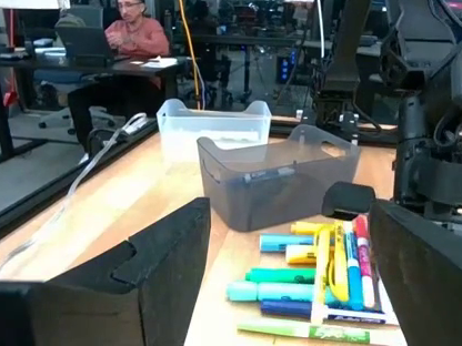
Suppose a fan blew on the blue marker at (x=351, y=247) from the side that faces the centre of the picture. Which way would it get pushed, right or left?
A: right B: left
A

For the quickest grab of the blue marker at (x=351, y=247), should the gripper parked at the left or right edge of the picture be used?
A: left B: right
B

